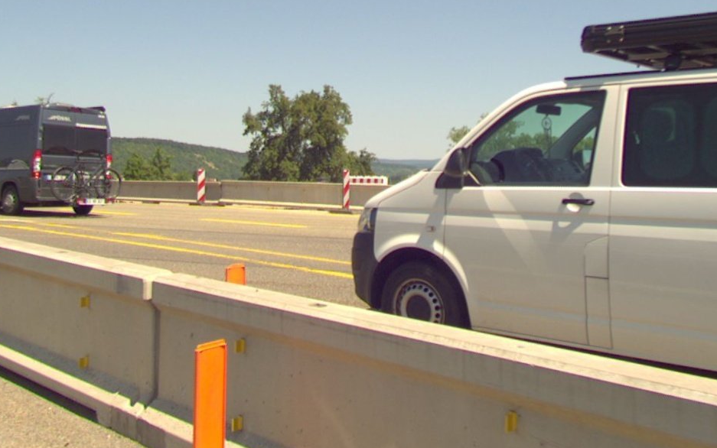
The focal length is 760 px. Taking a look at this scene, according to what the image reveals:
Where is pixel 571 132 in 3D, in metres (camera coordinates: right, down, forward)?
(1.51, -0.64, 5.48)

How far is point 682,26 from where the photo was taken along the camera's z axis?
4.35 m

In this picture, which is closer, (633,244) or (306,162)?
(633,244)

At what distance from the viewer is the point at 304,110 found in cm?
6942

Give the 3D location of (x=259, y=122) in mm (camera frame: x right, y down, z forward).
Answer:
(-9562, -9421, 71627)

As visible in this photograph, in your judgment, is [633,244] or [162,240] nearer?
[633,244]

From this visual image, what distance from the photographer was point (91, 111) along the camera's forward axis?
55.1 ft

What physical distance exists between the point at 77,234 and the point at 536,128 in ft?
33.5

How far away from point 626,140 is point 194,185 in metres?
21.1

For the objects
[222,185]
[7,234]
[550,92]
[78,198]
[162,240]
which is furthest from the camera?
[222,185]

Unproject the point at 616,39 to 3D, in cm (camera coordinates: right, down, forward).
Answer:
(156, -109, 460)

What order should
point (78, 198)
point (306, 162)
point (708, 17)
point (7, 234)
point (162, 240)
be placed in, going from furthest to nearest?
1. point (306, 162)
2. point (78, 198)
3. point (7, 234)
4. point (162, 240)
5. point (708, 17)

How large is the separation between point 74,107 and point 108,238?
5726mm

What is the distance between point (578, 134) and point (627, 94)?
35.5 inches

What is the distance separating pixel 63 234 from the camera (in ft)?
42.9

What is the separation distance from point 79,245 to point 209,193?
13.8m

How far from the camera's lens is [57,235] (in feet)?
41.9

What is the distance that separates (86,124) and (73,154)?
0.71 m

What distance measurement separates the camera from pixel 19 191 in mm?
16190

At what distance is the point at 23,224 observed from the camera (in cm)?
1503

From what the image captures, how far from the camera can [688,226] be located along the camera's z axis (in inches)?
167

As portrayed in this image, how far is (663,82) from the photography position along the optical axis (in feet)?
14.5

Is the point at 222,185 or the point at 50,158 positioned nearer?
the point at 50,158
